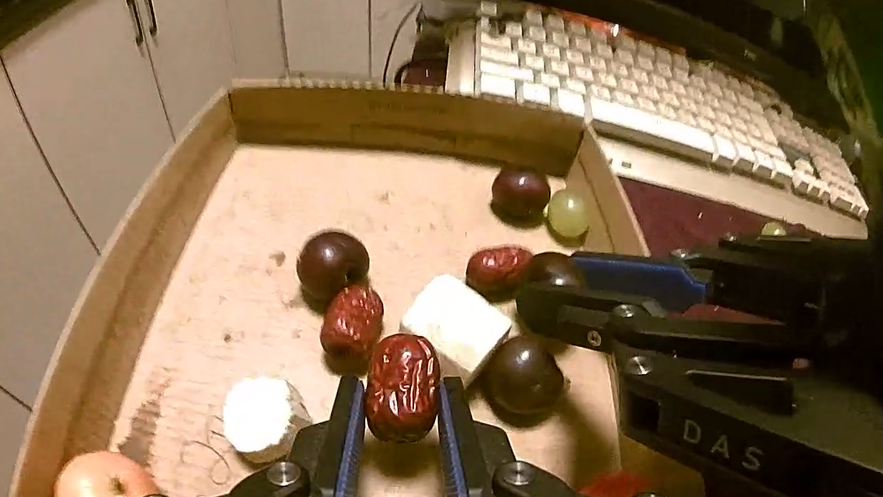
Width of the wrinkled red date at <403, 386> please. About 0.019 metres.
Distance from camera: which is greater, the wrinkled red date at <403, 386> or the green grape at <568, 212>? The green grape.
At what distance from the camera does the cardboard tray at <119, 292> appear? About 0.145 metres.
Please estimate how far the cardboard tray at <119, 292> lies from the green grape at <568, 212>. About 0.198 metres.
